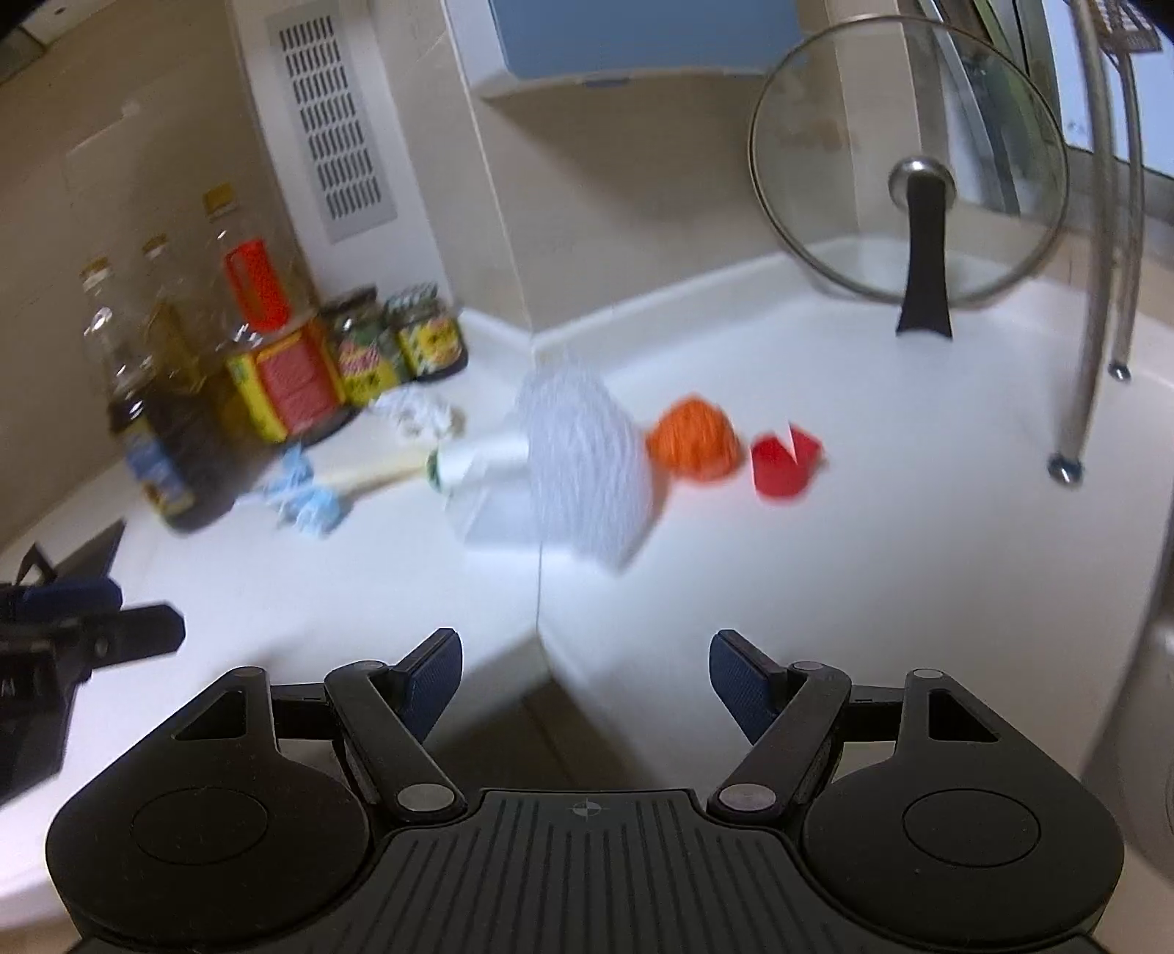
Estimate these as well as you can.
Input: Quick one: is the orange ball under 100mm wide? Answer yes or no.
Output: yes
Input: I need the actual distance from the red scrap at pixel (786, 463) to the orange ball at pixel (694, 441), not the on-screen one. (in mm) Number only.
Output: 54
Input: Find the distance between the red scrap and the camera. (in mm) Number only.
Output: 293
